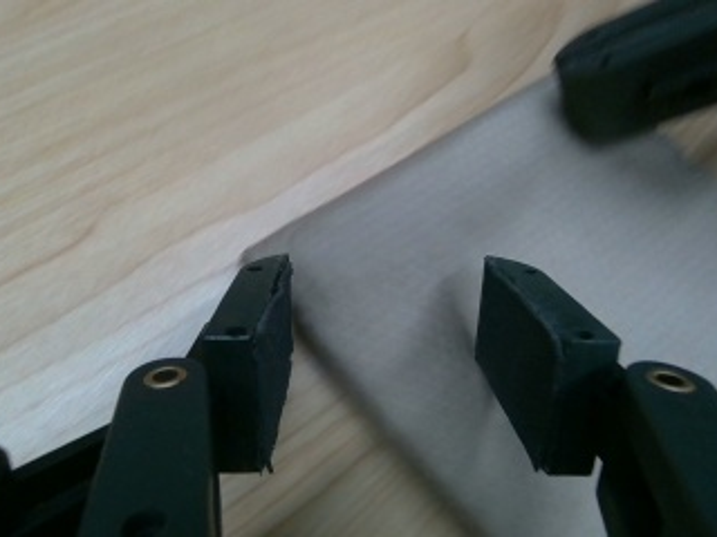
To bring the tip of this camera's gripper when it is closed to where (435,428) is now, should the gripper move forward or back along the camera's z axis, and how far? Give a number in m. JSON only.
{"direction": "back", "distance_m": 0.020}

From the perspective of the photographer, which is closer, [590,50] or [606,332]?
[606,332]

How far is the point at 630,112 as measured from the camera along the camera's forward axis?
121mm

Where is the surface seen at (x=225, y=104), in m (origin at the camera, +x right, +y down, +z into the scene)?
(-0.040, -0.049, 0.142)

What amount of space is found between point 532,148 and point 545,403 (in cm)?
7.6

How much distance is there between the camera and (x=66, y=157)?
127mm

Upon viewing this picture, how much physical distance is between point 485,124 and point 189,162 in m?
0.080

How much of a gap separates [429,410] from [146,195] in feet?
0.291

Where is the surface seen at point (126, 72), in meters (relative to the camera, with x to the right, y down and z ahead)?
(-0.070, -0.059, 0.144)

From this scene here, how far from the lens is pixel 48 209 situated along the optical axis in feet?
0.391

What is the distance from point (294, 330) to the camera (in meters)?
0.098

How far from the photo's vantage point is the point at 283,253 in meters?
0.096

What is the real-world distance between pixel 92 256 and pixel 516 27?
15.8 centimetres

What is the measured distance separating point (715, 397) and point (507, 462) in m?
0.038

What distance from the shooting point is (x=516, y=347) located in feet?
0.263

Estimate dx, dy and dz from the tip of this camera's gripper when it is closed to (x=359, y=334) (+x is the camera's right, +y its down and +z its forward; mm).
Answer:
(-5, 6, -17)

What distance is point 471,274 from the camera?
105 millimetres

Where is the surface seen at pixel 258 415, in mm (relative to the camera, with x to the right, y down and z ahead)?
(-15, 22, 71)

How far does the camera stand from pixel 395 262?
10.2 cm

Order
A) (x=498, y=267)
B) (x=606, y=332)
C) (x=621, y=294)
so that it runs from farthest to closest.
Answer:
(x=621, y=294), (x=498, y=267), (x=606, y=332)

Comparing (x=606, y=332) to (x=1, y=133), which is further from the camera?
(x=1, y=133)

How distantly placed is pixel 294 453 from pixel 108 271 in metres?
0.061

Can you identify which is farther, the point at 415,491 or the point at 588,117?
the point at 588,117

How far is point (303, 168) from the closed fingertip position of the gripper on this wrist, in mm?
46

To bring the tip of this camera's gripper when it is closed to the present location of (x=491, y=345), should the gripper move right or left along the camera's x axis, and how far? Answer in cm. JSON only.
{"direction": "right", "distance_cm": 1.9}

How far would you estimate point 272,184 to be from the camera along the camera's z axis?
0.131m

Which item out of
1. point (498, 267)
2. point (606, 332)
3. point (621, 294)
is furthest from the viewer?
point (621, 294)
